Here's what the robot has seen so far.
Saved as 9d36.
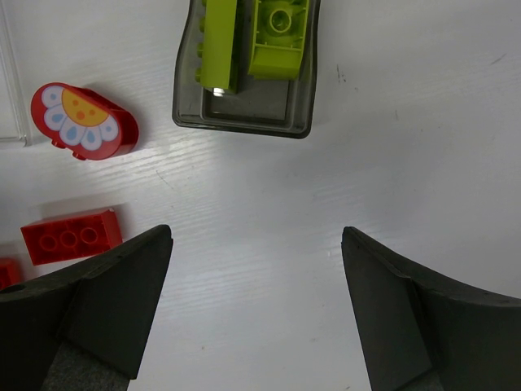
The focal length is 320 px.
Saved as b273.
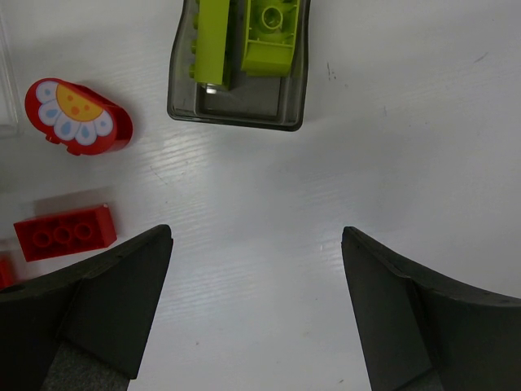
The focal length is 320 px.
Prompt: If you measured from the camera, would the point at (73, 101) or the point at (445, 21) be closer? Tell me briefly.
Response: The point at (73, 101).

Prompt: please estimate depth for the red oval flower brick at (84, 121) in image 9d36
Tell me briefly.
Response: Approximately 213 mm.

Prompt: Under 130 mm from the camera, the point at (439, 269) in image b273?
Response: no

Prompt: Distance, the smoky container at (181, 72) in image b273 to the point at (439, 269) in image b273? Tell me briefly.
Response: About 268 mm.

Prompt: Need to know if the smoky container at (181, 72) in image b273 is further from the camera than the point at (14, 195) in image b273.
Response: no

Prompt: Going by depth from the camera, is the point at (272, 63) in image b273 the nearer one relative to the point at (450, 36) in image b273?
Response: yes

